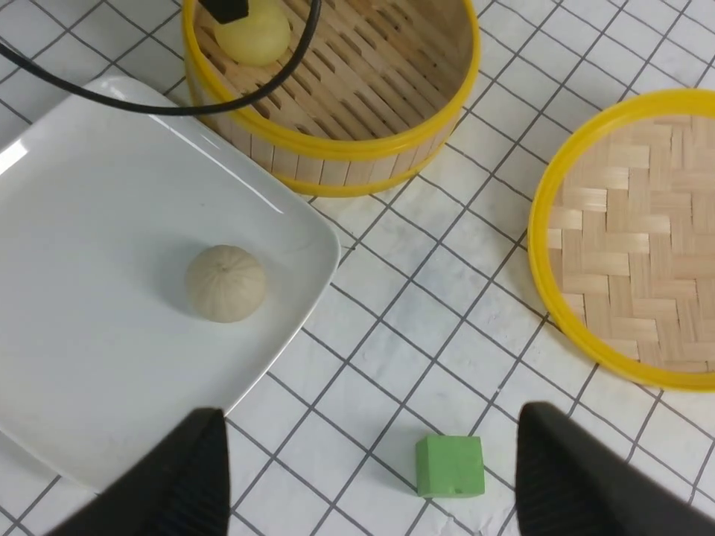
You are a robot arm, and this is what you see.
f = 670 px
- Checking: how far is the spot at [232, 190] from my camera right now in inches? Round it. Say it as you would aloud.
- twenty inches
- From the camera, how far is the spot at [56, 496] in inches? Round it. Say it as you would aloud.
- sixteen inches
- What distance separates the spot at [528, 354] from the camera in inches? Round it. Say it as you would aloud.
- nineteen inches
- Report the depth value at the spot at [480, 393]. Report lengths in inches. Round it. Say it as you would aloud.
- eighteen inches
